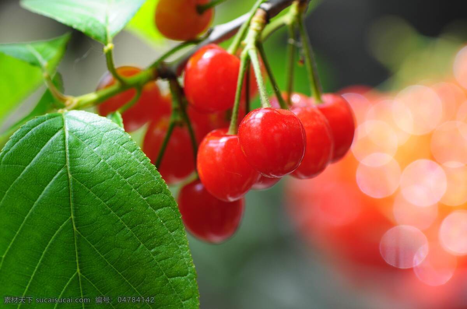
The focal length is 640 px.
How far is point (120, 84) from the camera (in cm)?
18.2
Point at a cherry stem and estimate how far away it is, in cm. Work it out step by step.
Pixel: (184, 114)
Edges: (172, 78), (195, 170)
Size in the image = sqrt((195 - 172)**2 + (170 - 78)**2) = 95 px
True size ~ 2.7 cm
Distance from the camera = focal length * true size / size in the image = 640 * 2.7 / 95 = 18.2 cm
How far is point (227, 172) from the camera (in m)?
0.155
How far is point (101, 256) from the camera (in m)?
0.149
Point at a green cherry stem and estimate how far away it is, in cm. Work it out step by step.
Pixel: (309, 57)
Edges: (301, 5), (318, 102)
Size in the image = sqrt((318 - 301)**2 + (102 - 5)**2) = 98 px
True size ~ 2.8 cm
Distance from the camera = focal length * true size / size in the image = 640 * 2.8 / 98 = 18.3 cm
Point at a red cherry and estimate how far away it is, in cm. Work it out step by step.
Pixel: (224, 166)
Edges: (210, 132), (238, 198)
Size in the image = sqrt((238 - 210)**2 + (198 - 132)**2) = 72 px
True size ~ 1.7 cm
Distance from the camera = focal length * true size / size in the image = 640 * 1.7 / 72 = 15.1 cm
